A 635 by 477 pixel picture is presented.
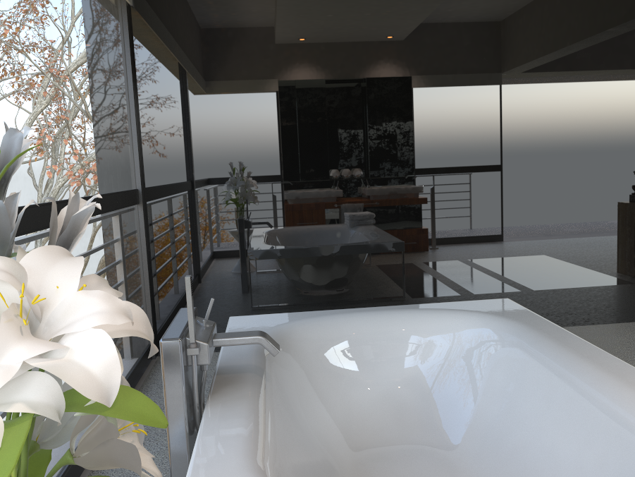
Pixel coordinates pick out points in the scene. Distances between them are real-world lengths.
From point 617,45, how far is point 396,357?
2.75 metres

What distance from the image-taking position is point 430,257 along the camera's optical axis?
4.12 metres

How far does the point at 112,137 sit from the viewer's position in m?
6.08

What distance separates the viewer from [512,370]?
2372mm

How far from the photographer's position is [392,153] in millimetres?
4032

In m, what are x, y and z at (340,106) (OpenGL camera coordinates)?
(0.14, 0.84, -3.97)

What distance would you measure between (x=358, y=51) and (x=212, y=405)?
277 centimetres

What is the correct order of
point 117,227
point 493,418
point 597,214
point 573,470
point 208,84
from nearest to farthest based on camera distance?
point 573,470 → point 493,418 → point 208,84 → point 597,214 → point 117,227

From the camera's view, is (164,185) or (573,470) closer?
(573,470)

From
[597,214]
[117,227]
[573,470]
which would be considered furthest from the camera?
[117,227]

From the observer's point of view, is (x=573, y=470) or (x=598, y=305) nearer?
(x=573, y=470)

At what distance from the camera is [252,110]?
3.93 metres

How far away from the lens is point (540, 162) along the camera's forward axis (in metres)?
4.11

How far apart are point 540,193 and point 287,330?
2.31m

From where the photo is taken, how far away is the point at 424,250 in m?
4.12

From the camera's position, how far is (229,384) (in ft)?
6.45

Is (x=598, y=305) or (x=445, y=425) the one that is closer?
(x=445, y=425)

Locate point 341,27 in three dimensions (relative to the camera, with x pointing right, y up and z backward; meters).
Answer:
(0.15, 1.32, -3.92)

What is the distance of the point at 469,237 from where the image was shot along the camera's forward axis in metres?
4.13

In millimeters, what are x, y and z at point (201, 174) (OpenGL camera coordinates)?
(-727, 401, -3957)

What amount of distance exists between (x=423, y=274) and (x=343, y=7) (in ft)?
5.84

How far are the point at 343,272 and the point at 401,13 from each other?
1.68 meters

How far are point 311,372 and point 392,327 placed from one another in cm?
42
